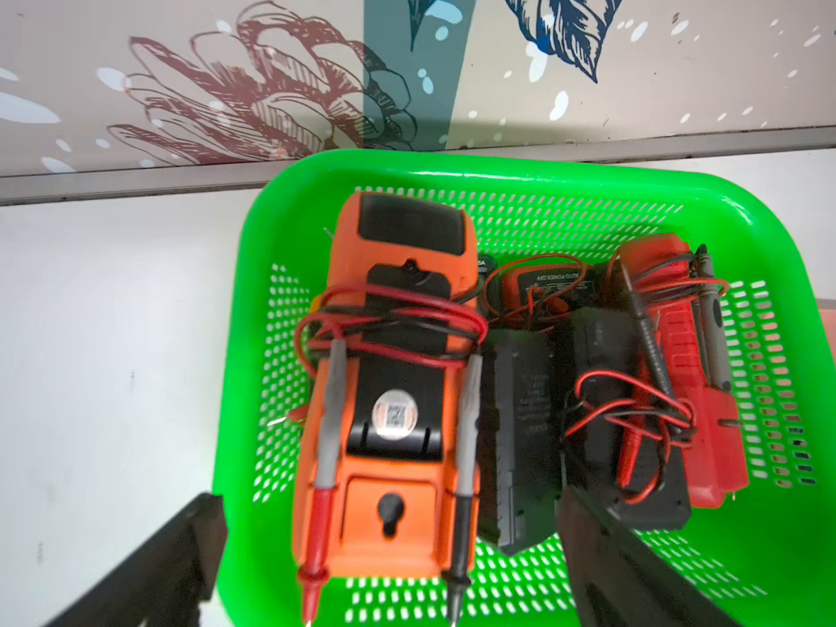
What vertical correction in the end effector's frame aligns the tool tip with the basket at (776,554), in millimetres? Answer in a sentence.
The TCP, moving up or down in the gripper's own frame to center on the basket at (776,554), needs to go 144 millimetres down.
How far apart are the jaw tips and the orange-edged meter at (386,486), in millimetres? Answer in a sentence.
The separation between the fingertips and the orange-edged meter at (386,486) measures 59 millimetres.
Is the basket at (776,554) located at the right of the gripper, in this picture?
Yes
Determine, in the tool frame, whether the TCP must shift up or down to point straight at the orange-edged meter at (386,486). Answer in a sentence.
For pointing at the orange-edged meter at (386,486), the required vertical shift in the end effector's frame is down.
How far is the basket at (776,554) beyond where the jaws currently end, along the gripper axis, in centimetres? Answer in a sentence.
The axial distance from the jaws to the basket at (776,554) is 7.0 centimetres.
